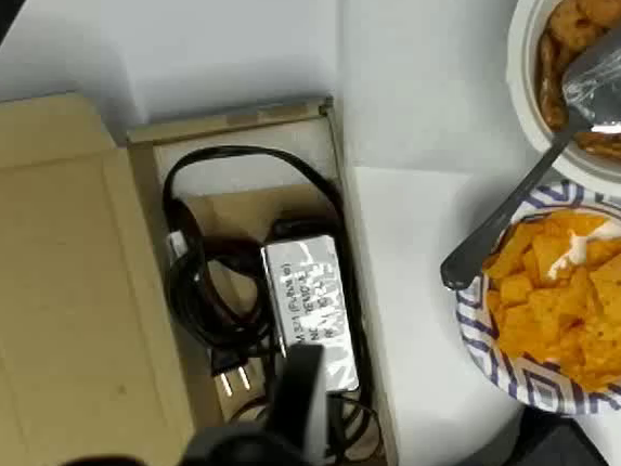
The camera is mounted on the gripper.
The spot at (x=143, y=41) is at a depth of 51.0 centimeters.
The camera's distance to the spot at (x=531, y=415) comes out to 52.0 centimeters.
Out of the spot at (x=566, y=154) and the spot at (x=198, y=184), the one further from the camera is the spot at (x=198, y=184).
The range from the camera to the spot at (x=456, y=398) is 53.6 centimeters.
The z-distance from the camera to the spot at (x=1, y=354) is 49.7 centimeters.
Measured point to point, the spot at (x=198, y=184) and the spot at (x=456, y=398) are 22.5 centimeters apart.
